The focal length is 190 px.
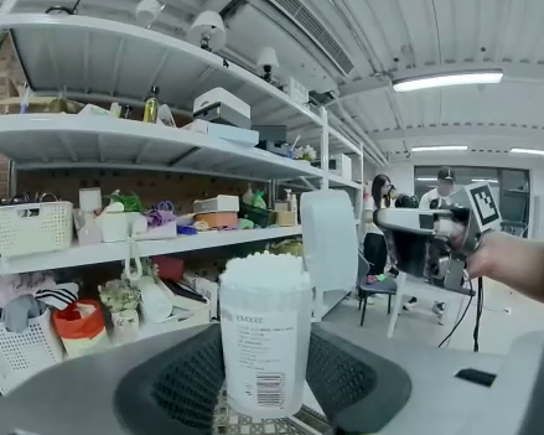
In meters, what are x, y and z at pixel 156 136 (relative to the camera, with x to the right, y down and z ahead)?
(-0.401, -0.290, 0.572)

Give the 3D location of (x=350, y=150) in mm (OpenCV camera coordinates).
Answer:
(882, -765, 1996)

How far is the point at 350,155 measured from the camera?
215.7cm

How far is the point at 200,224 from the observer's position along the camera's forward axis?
0.879 m

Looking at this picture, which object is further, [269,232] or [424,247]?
[269,232]

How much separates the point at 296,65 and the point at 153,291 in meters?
2.113

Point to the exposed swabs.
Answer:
(263, 270)

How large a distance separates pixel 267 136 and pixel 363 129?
3.627m

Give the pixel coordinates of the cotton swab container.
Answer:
[265,341]

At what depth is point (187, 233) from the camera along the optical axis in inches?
29.53

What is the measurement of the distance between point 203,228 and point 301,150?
37.76 inches

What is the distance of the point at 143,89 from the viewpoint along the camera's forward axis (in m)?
0.834

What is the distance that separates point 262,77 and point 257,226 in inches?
38.80

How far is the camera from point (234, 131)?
78.8cm

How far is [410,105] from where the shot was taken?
245.9cm

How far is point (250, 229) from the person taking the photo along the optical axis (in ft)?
3.112

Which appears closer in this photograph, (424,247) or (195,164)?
(424,247)

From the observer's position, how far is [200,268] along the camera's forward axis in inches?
53.59
